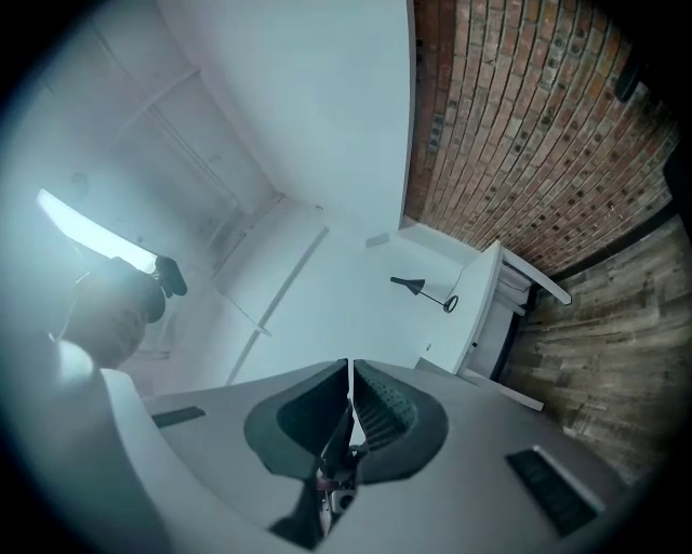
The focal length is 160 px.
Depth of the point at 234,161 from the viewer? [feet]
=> 3.8
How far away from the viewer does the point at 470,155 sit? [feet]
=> 1.9
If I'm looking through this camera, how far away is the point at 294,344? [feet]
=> 4.2
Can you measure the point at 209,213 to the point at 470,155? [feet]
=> 7.0
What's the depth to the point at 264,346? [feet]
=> 4.3
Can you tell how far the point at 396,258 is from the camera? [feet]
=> 4.5
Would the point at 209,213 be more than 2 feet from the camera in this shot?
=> yes
